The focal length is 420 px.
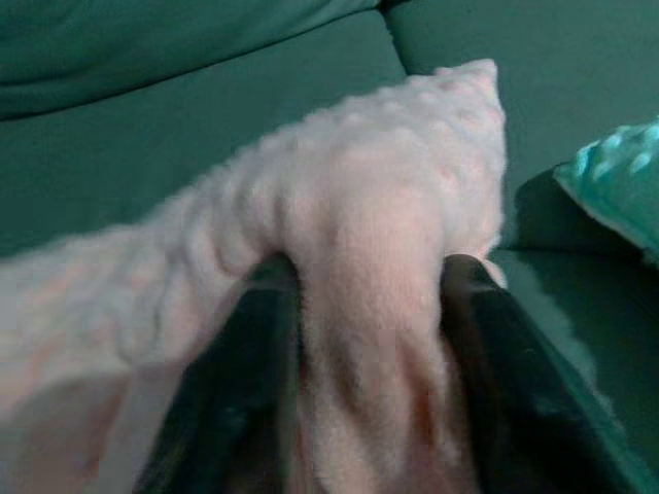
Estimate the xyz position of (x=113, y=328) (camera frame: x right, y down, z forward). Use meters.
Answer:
(-0.064, 0.025, 0.124)

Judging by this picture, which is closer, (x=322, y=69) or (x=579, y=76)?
(x=579, y=76)

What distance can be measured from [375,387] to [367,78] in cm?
32.5

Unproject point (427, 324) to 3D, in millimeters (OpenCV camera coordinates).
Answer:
(17, 14, 73)

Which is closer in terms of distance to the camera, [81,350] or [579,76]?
[81,350]

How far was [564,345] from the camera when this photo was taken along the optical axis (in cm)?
21.8

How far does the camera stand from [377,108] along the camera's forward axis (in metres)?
0.134

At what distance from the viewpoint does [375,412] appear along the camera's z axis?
2.91 inches

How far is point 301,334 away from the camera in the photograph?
81 millimetres

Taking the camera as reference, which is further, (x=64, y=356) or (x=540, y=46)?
(x=540, y=46)

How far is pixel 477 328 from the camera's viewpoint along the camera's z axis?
6.7 centimetres

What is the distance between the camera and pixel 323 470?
0.253ft

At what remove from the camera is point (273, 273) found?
8.6 centimetres

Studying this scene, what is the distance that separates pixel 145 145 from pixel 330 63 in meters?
0.174

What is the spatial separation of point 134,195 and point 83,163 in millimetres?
75

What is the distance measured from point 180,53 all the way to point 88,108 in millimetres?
103

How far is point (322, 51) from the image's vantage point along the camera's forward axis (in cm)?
37.9

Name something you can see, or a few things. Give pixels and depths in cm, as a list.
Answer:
- pillow (360,217): 7.9 cm
